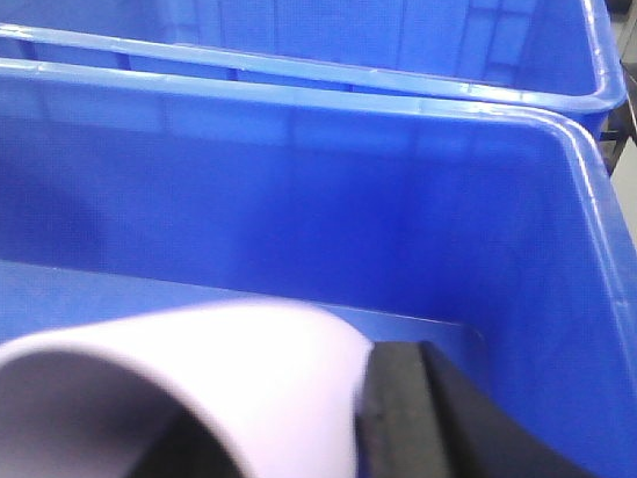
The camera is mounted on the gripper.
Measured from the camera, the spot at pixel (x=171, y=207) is 13.8 inches away.
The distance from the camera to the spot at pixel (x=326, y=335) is 4.7 inches.
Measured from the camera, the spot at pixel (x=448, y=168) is 11.8 inches away.
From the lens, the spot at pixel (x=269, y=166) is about 12.5 inches away.
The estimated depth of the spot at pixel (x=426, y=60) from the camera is 24.1 inches.
